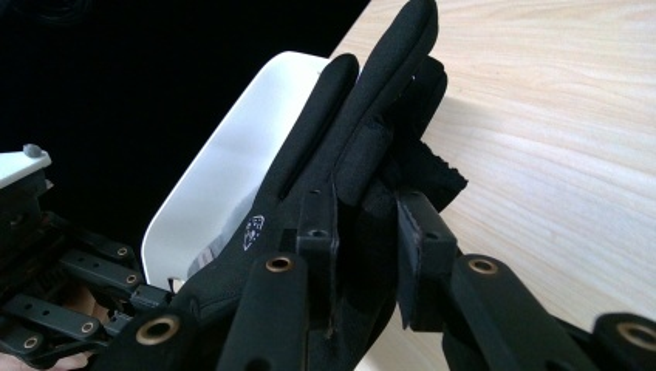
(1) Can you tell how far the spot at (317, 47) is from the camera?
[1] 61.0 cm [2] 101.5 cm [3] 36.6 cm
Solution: [2] 101.5 cm
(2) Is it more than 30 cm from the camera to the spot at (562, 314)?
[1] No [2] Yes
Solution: [1] No
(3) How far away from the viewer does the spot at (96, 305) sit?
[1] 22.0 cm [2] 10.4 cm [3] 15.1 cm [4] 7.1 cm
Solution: [1] 22.0 cm
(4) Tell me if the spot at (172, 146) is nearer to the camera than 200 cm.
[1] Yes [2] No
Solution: [1] Yes
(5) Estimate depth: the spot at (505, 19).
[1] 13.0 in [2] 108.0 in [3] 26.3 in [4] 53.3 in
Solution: [1] 13.0 in
